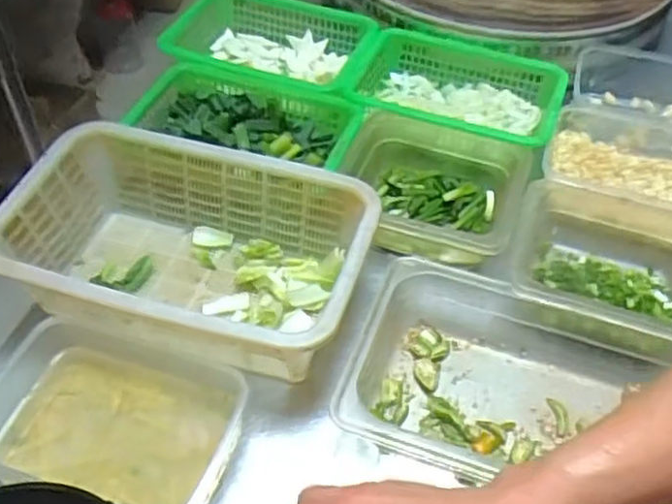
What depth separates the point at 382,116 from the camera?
0.720 meters

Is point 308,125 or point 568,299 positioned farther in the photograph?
point 308,125

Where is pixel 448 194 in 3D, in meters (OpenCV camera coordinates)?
(0.111, -0.057, 0.708)

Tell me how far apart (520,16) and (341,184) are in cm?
36.7

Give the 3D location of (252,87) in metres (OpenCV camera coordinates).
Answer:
(-0.089, -0.175, 0.768)

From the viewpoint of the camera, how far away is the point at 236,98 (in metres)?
0.773

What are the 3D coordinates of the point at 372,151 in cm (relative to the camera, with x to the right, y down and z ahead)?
(3.8, -10.4, 74.0)

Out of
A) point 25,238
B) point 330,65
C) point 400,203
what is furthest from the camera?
point 330,65

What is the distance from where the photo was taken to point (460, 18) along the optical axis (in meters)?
0.820

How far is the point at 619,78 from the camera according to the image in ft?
2.692

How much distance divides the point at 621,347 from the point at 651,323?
3.3 centimetres

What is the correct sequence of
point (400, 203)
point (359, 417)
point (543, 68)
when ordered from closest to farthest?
point (359, 417)
point (400, 203)
point (543, 68)

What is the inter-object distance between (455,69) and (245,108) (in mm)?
246

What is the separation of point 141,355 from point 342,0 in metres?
0.565

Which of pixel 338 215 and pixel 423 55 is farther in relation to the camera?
pixel 423 55

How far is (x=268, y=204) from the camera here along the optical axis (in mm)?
650

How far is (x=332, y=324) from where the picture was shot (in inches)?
20.46

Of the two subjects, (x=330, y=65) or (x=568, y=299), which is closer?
(x=568, y=299)

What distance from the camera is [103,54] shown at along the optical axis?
2.079 meters

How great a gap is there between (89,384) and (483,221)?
390 millimetres

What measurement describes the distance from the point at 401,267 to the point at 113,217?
0.939 feet

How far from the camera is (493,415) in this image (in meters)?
0.564

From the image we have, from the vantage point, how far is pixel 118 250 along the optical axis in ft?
2.311
